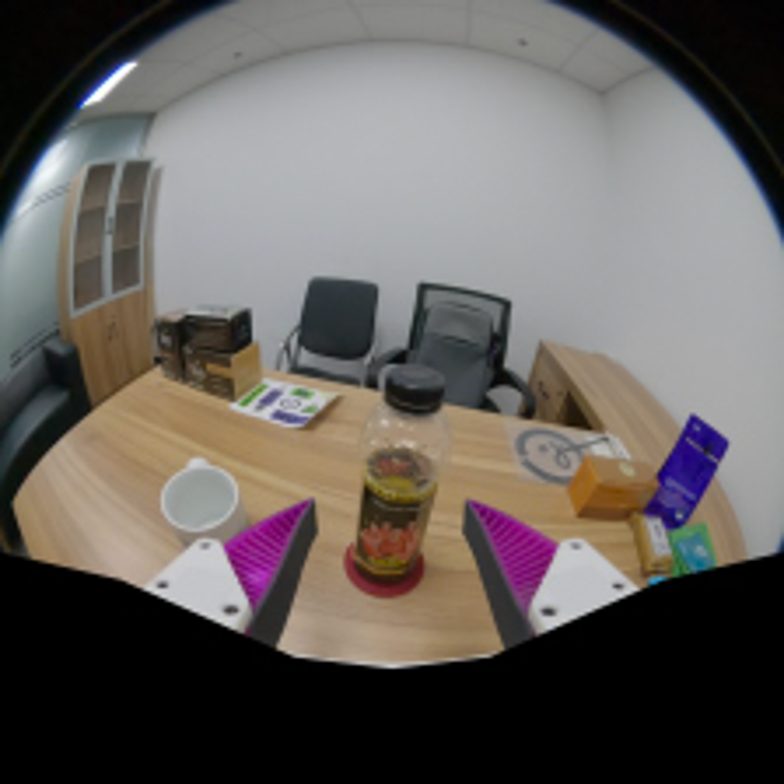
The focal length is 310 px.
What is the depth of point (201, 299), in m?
1.833
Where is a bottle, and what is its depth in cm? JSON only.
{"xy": [397, 481], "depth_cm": 20.5}
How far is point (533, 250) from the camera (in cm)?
140.8
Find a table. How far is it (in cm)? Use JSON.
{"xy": [316, 474], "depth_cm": 42.2}
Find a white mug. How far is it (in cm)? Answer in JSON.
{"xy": [201, 502], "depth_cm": 28.3}
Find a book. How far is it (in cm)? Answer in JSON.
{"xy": [285, 404], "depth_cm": 56.9}
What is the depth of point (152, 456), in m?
0.371
